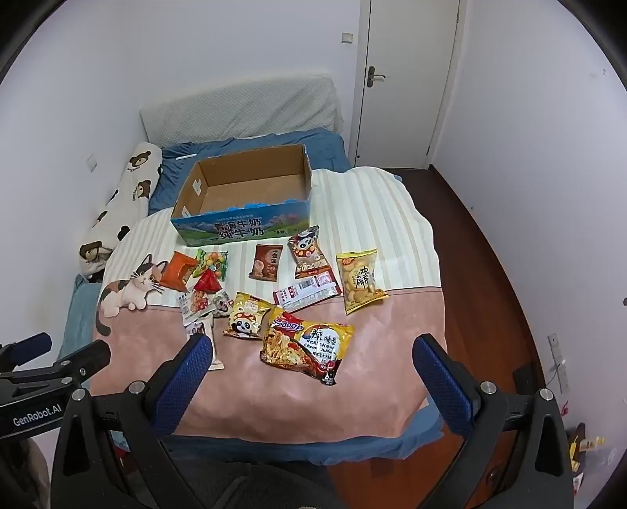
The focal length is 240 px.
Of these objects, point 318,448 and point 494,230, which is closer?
point 318,448

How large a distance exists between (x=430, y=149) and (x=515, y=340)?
1.893 meters

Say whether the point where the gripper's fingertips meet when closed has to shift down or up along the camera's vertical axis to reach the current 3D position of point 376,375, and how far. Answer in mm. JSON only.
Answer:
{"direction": "down", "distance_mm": 169}

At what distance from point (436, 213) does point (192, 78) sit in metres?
2.235

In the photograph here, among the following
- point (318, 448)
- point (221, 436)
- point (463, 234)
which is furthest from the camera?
point (463, 234)

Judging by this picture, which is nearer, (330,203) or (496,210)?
(330,203)

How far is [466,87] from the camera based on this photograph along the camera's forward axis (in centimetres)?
124.5

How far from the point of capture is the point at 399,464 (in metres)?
0.831

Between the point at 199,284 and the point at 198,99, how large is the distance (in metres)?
1.595

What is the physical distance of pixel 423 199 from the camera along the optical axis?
6.422 ft

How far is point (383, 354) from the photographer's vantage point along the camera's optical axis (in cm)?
43.4

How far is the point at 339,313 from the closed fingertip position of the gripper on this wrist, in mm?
357

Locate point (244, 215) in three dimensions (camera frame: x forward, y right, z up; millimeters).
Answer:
(504, -156, 114)

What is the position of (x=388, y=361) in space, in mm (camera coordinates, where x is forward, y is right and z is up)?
(427, 141, -184)

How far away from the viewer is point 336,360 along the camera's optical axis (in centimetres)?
41.9

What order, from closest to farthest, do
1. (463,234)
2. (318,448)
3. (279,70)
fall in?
(318,448) < (279,70) < (463,234)

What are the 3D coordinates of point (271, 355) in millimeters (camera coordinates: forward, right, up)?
(426, -83, -166)

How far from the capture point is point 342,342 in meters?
0.438

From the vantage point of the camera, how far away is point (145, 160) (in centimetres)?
120.3

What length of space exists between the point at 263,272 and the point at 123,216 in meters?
1.072

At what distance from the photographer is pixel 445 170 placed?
1.981m

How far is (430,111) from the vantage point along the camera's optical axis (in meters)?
1.641

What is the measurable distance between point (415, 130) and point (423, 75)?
0.576m

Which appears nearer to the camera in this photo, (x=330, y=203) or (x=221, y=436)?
(x=221, y=436)

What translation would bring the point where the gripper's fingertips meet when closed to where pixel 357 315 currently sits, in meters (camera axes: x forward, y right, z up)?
(0.343, 0.083, -0.061)

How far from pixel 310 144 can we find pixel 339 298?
4.538ft

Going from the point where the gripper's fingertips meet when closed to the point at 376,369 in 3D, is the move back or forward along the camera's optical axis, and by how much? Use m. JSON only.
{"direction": "forward", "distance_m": 0.291}
